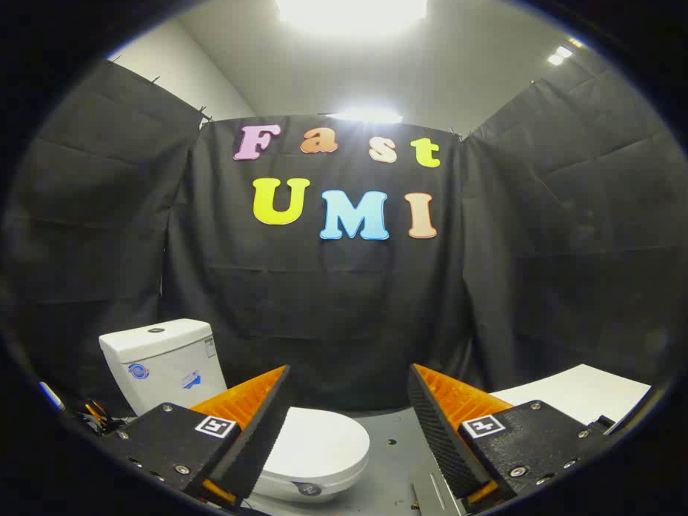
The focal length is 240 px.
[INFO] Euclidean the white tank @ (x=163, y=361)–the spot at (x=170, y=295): 84.1 cm.
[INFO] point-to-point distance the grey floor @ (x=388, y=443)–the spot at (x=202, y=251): 136.2 cm.
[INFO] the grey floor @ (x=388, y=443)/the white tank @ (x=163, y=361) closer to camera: The white tank.
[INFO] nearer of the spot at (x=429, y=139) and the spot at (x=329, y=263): The spot at (x=329, y=263).
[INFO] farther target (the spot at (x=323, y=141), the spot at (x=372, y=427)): The spot at (x=323, y=141).
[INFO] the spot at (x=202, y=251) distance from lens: 113.4 cm.
